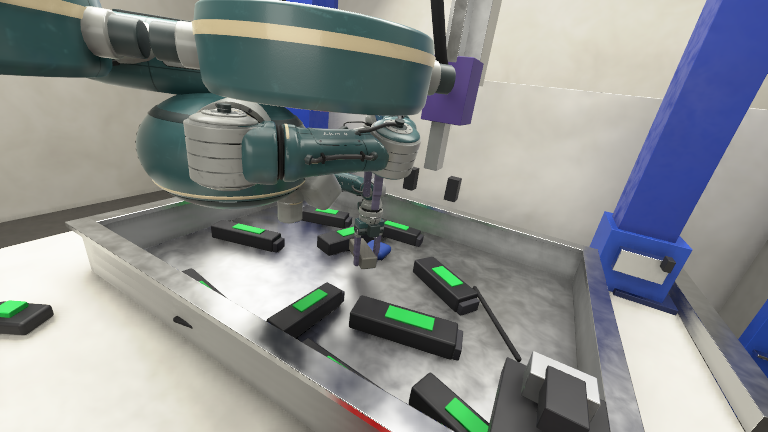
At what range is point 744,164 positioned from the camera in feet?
4.07

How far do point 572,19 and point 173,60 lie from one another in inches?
118.91

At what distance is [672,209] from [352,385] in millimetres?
1137

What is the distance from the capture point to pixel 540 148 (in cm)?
157.0

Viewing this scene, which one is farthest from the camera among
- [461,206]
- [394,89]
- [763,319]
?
[461,206]

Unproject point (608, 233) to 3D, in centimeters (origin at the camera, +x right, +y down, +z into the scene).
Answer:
(79.7, 6.2, 109.6)

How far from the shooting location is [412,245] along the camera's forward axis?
121.9 cm

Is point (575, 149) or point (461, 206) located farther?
point (461, 206)

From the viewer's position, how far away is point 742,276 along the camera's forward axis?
134.1 cm

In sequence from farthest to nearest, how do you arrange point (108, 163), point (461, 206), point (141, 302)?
1. point (108, 163)
2. point (461, 206)
3. point (141, 302)

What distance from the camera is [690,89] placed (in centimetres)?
89.5

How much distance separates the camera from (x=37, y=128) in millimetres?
2405

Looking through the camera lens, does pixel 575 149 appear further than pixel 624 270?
Yes

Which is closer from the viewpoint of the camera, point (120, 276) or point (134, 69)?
point (134, 69)

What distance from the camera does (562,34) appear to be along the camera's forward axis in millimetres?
2458

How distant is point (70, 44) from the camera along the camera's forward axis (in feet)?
0.83

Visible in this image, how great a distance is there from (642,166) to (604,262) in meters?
0.35

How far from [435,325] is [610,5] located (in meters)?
2.83

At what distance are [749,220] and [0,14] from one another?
207.9 cm

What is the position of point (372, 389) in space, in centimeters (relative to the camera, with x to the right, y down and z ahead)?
(-1.8, 26.9, 47.9)

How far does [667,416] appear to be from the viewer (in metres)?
0.68

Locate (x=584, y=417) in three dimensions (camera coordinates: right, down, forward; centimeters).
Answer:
(24.9, 25.0, 38.4)

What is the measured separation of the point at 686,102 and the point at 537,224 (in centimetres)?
86.4
